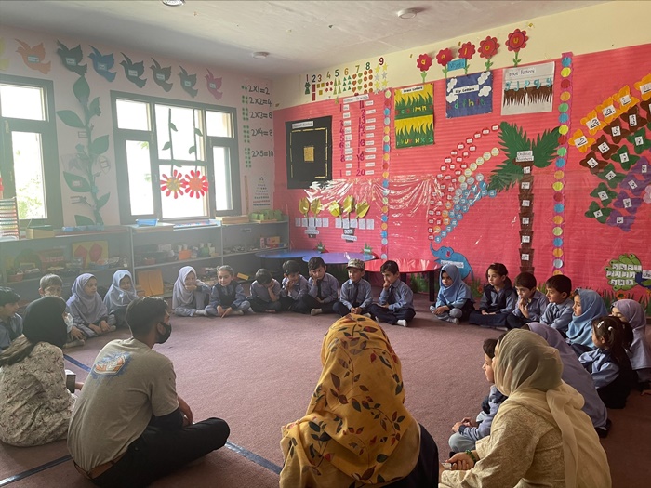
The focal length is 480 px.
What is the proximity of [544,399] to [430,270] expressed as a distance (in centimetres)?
402

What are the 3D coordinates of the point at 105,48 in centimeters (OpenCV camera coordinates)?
(-255, -227, 562)

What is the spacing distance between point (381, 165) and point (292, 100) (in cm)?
191

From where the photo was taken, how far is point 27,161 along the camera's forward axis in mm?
5184

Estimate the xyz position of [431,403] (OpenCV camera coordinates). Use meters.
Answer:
(0.65, 0.98, 2.98)

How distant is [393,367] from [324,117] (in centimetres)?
591

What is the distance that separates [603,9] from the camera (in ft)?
14.9

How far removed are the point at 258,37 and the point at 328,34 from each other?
0.79 m

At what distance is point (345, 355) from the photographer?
1.40m

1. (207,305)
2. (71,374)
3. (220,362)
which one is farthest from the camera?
(207,305)

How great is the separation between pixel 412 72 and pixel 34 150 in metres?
4.39

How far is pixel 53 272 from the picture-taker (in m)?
5.05

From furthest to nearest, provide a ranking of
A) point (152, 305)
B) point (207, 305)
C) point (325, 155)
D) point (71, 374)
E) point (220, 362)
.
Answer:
point (325, 155), point (207, 305), point (220, 362), point (71, 374), point (152, 305)

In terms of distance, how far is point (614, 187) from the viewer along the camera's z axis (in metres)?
4.66

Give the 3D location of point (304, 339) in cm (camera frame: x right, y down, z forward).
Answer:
(-19, 87, 440)

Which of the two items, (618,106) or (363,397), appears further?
(618,106)

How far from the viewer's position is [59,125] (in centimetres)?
532

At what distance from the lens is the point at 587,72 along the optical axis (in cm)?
470

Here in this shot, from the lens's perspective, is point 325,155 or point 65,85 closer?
point 65,85

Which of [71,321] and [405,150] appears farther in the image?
[405,150]

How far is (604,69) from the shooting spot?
4.60 metres

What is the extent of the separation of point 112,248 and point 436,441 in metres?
4.62

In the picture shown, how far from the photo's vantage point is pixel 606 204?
4.71m
